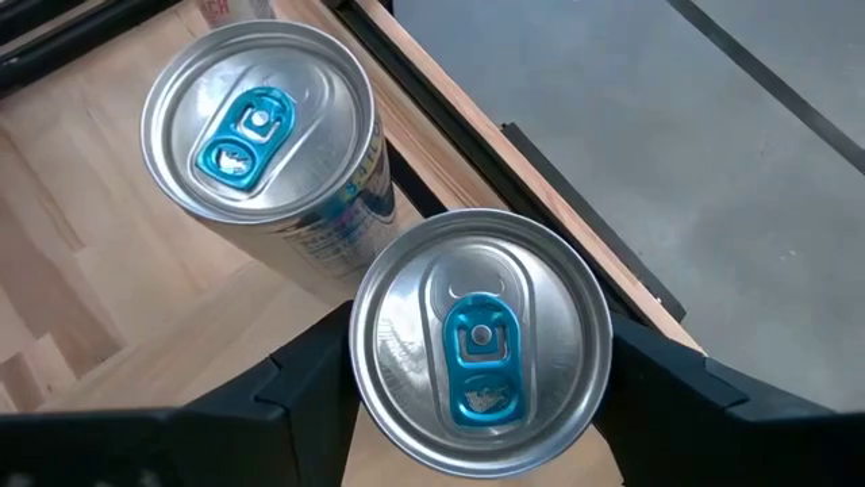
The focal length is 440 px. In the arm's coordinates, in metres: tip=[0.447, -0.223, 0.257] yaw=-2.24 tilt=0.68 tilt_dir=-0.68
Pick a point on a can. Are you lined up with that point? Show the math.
Can: at (476, 342)
Where the gripper would land if it went straight down: (482, 317)
Offset right in the picture ≈ -0.004 m
Offset up in the picture ≈ -0.008 m
Picture right, in the arm's axes = (cos(yaw), sin(yaw)) = (cos(-2.24), sin(-2.24)) = (-0.620, -0.784)
Picture up, in the arm's axes = (-sin(yaw), cos(yaw)) = (0.784, -0.620)
Move = offset right × picture right + offset up × picture up = -0.004 × (-0.620, -0.784) + (-0.008) × (0.784, -0.620) = (-0.004, 0.008) m
New position = tip + move = (0.447, -0.223) + (-0.004, 0.008) = (0.443, -0.215) m
Length of the move = √((-0.004)² + 0.008²) = 0.009 m
Lined up (within 0.02 m)? 0.009 < 0.02, so yes
